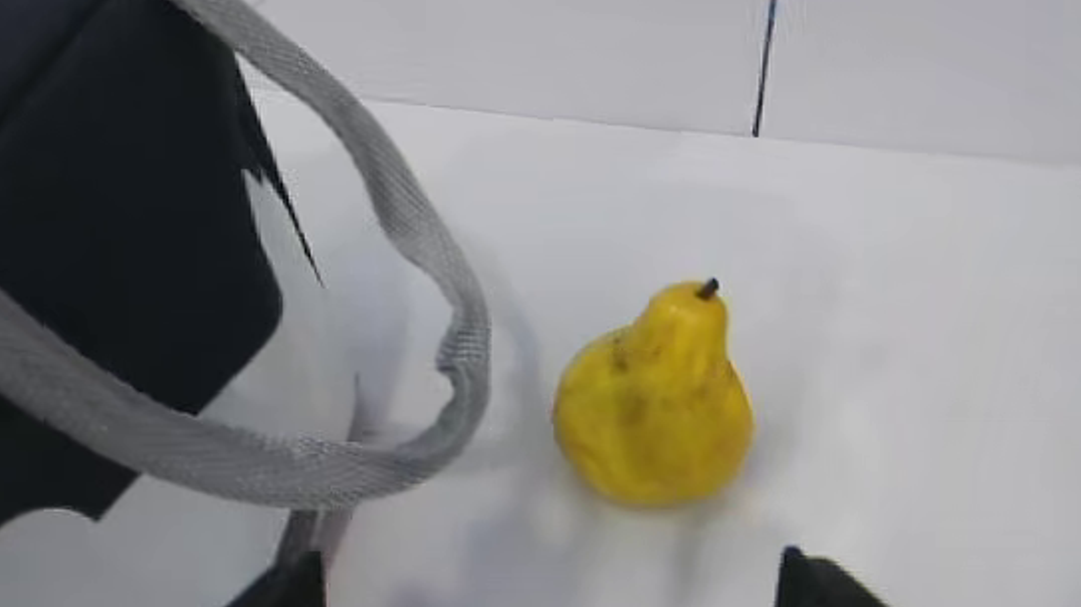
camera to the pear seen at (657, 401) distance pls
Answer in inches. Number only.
13.3
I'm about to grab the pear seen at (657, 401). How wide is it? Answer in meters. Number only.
0.070
